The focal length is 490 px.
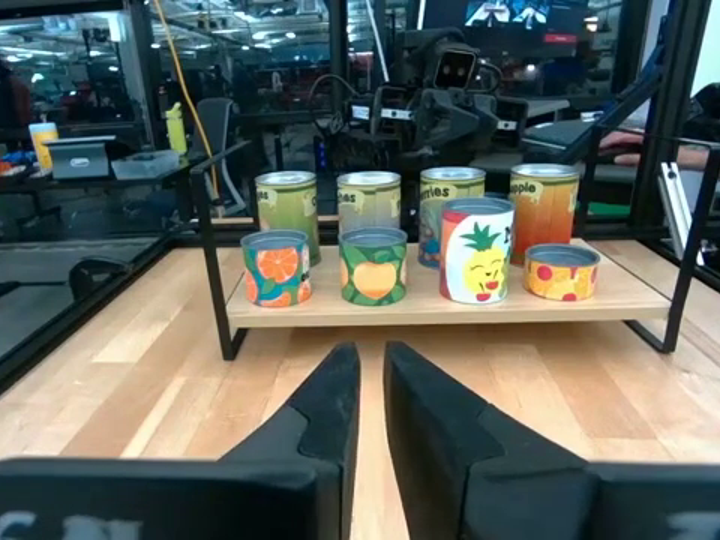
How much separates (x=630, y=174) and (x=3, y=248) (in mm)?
4299

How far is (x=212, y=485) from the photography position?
3.4cm

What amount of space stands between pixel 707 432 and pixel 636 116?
0.58m

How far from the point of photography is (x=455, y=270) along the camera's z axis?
0.45m

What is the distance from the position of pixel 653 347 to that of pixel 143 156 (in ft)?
6.74

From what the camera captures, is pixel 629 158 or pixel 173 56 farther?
pixel 173 56

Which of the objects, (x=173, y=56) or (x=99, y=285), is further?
(x=173, y=56)

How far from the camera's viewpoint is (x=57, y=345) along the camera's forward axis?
49.1cm

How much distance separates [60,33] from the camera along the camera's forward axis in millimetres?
3268

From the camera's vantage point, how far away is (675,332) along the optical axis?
45.3 cm

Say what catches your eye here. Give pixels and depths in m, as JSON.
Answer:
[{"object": "board", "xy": [440, 312], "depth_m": 0.446}]

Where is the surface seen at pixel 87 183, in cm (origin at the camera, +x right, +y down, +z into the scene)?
(-112.8, -35.8, 192.0)

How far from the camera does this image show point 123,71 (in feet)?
11.05

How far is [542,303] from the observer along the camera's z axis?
459mm

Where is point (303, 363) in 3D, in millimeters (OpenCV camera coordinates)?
(-54, 88, 454)

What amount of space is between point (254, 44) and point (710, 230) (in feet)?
10.59

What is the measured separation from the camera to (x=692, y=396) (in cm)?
40.1

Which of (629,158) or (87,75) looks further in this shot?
(87,75)
